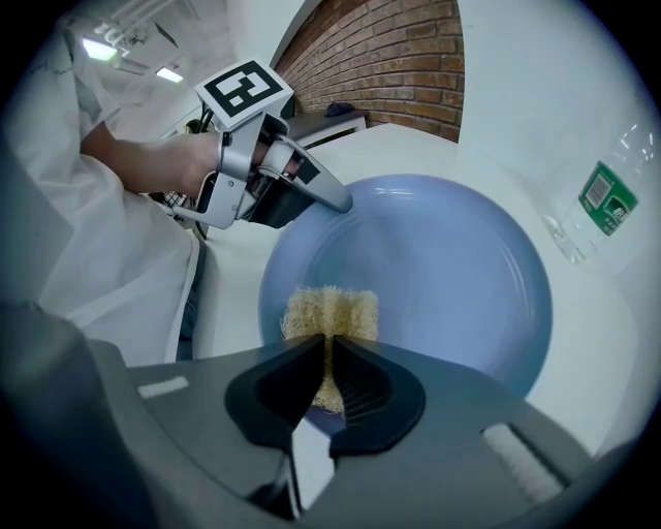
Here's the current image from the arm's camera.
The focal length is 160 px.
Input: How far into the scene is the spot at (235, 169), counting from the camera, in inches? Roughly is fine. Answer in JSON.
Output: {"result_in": 4}
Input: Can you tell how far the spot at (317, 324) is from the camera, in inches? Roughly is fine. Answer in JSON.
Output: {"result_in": 5}
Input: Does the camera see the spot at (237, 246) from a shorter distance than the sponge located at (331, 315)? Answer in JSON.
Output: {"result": false}
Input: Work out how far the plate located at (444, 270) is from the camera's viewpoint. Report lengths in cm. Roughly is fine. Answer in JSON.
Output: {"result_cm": 13}
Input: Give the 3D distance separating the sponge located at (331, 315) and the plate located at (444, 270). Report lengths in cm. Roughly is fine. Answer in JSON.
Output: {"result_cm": 12}
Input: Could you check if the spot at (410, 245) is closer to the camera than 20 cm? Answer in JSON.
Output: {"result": true}
